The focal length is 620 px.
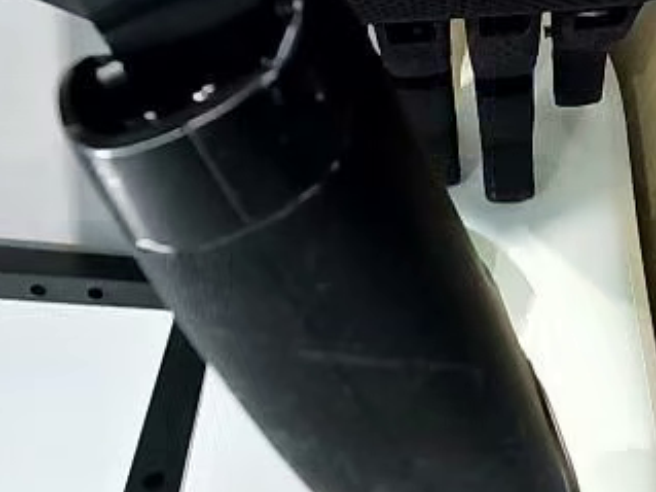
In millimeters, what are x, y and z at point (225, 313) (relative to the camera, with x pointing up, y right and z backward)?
(-6, -9, -61)

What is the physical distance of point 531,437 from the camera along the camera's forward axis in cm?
7.5

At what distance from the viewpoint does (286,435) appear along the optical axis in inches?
2.80

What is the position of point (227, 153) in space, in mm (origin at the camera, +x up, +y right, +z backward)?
(8, -8, -51)

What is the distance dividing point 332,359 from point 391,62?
0.262 feet

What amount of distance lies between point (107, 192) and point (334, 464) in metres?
0.038

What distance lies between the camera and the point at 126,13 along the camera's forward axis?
5.4cm

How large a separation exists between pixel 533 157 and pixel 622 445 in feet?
0.238

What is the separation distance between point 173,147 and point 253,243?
0.035 feet

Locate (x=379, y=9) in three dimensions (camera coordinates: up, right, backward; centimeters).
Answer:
(2.8, 0.6, -7.2)

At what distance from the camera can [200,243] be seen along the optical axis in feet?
0.184

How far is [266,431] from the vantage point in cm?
7.3

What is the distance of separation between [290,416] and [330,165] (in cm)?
2.9

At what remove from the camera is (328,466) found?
0.072 m

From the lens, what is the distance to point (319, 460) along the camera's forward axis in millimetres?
72

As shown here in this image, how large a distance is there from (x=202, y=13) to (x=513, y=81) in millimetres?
97

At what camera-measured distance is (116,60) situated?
2.25 inches

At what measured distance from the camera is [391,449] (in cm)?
7.0
